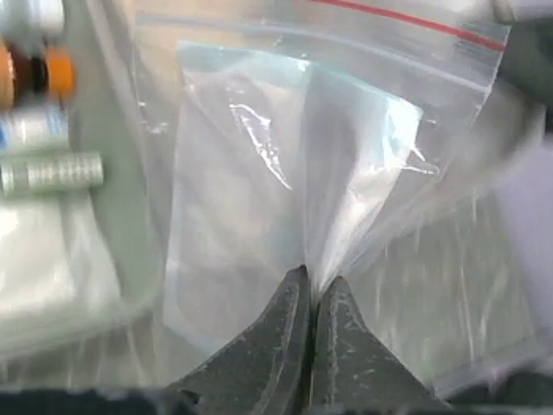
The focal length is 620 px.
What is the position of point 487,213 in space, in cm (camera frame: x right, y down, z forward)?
(26.4, 0.8, 75.0)

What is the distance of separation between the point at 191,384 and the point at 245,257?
0.086 metres

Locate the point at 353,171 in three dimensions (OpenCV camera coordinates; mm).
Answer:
(19, -9, 150)

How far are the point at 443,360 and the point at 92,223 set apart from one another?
383 millimetres

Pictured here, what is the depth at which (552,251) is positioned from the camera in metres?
0.766

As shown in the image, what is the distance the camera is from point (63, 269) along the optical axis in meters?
0.398

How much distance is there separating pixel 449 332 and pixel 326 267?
542 millimetres

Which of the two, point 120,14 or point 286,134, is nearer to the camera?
point 286,134

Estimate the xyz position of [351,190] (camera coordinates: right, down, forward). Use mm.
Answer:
(18, -4, 148)

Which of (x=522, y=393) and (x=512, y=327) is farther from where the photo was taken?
(x=512, y=327)

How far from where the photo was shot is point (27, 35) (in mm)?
406

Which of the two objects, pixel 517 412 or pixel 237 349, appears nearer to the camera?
pixel 517 412

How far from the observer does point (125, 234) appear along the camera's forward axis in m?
0.414

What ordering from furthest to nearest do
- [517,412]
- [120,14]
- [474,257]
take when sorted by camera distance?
[474,257] → [120,14] → [517,412]

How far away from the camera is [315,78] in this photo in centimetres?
16.8

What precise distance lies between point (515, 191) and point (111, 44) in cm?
60.1

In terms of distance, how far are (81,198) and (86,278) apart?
52 millimetres

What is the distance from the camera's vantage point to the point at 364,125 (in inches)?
6.09

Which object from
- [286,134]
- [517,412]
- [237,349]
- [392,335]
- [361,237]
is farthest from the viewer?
[392,335]

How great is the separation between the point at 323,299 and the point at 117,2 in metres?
0.307

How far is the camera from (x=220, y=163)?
0.173m

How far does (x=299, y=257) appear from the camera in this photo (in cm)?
15.8

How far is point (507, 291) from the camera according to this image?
0.728 m
